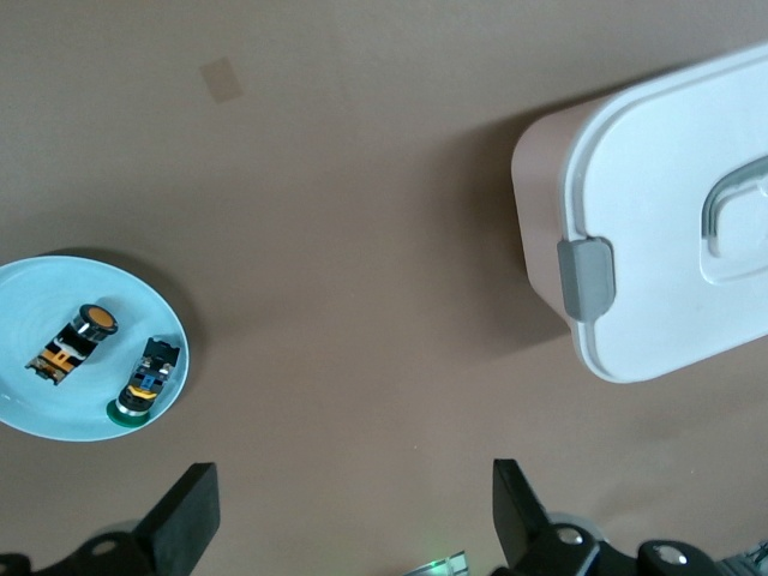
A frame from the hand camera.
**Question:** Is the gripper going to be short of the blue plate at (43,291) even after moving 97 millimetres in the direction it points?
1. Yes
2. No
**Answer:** 1

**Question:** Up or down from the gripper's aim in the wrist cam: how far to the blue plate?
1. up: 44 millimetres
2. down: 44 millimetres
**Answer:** 1

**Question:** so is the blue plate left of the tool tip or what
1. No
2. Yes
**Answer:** 2

